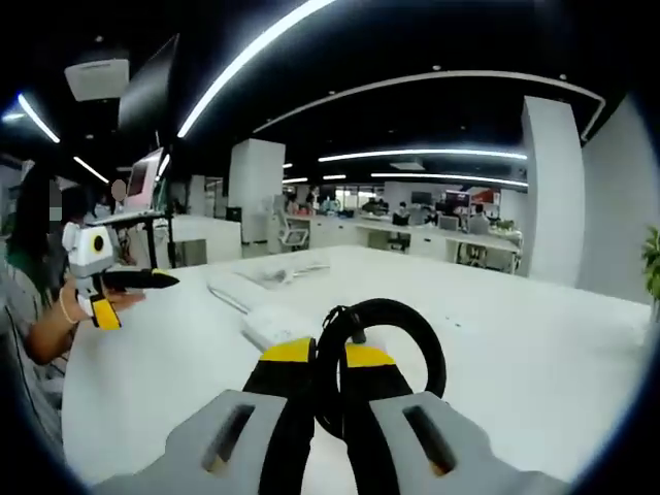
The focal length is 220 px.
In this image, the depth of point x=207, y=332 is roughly 0.292 m.
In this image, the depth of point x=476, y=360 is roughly 0.233 m.
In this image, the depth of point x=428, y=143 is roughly 3.913 m.
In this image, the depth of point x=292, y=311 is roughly 0.346 m.
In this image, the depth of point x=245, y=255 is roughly 3.700 m.
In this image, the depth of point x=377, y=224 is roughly 3.008 m.
